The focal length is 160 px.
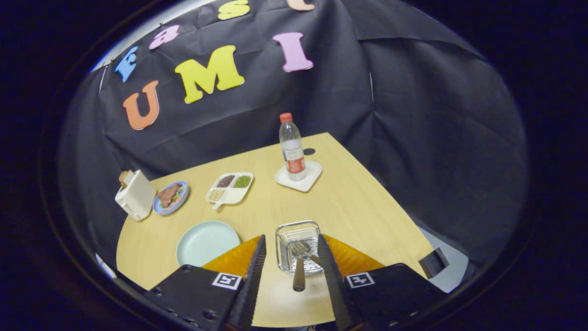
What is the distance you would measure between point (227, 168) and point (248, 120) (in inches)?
13.40

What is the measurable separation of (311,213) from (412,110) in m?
0.735

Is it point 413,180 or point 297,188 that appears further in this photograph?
point 413,180

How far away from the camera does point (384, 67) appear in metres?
0.574

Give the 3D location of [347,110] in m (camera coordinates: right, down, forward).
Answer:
(0.319, -0.381, 0.856)

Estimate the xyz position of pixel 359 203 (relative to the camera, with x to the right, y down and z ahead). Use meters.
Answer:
(0.168, 0.112, 0.374)

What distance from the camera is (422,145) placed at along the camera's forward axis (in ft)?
1.957

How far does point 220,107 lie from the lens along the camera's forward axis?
0.728m

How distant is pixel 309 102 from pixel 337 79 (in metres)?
0.235

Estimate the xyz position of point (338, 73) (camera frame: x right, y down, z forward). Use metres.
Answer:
(0.251, -0.599, 0.726)

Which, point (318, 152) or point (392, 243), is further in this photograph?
point (318, 152)

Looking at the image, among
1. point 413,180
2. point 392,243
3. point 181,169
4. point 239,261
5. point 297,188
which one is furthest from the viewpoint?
point 181,169

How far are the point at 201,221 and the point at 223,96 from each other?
2.265 feet

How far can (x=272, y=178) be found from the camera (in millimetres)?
537

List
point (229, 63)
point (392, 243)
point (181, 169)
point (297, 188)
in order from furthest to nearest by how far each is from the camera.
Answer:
point (181, 169)
point (229, 63)
point (297, 188)
point (392, 243)

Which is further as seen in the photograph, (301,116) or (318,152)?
(301,116)

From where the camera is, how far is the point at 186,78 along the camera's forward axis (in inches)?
22.25

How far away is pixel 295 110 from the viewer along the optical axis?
2.778 ft

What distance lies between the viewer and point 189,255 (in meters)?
0.277

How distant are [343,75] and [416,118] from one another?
480 millimetres

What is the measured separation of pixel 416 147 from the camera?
0.641m

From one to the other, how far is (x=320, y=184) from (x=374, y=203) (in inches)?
6.73

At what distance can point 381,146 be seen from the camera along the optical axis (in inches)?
35.78
